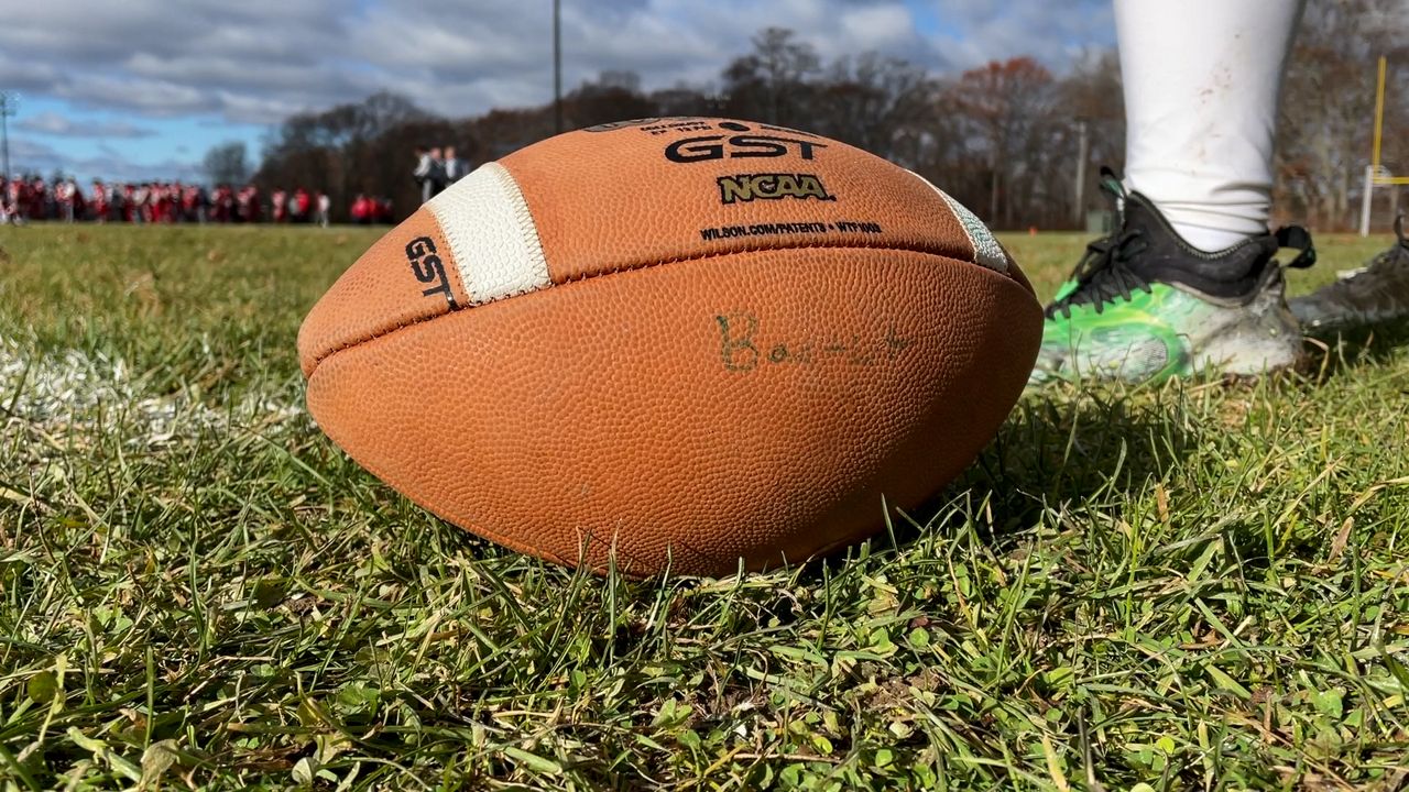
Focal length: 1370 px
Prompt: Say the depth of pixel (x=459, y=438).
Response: 489 millimetres

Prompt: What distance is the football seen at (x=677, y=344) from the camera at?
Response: 478 millimetres

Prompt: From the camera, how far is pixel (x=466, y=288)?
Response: 486 millimetres

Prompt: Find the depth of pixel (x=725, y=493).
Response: 489 millimetres

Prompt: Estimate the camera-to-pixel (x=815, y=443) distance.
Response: 488 millimetres

